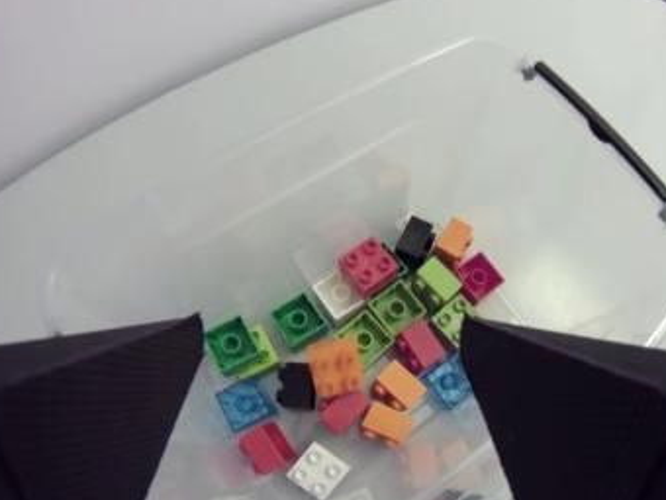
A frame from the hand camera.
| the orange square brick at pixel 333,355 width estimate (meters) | 0.034 |
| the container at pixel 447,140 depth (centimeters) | 28.9 |
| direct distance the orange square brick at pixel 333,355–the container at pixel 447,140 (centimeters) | 16.3 |
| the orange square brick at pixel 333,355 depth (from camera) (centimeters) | 28.6 |
